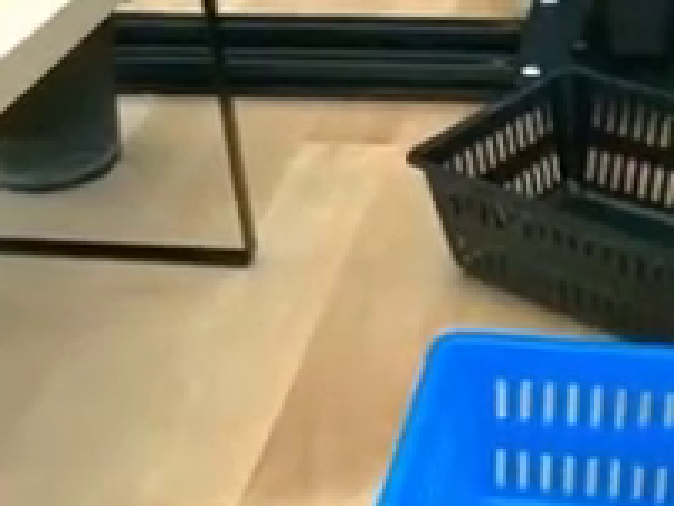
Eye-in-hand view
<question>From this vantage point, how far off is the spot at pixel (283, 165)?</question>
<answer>It's about 57.2 cm away.</answer>
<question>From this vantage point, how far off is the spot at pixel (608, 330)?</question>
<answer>It's about 41.4 cm away.</answer>
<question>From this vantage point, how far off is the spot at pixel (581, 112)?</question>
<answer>It's about 50.4 cm away.</answer>
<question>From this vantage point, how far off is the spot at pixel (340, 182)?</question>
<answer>It's about 55.1 cm away.</answer>
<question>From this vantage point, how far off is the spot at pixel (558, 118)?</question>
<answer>It's about 50.4 cm away.</answer>
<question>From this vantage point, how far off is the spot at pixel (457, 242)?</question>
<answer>It's about 45.5 cm away.</answer>
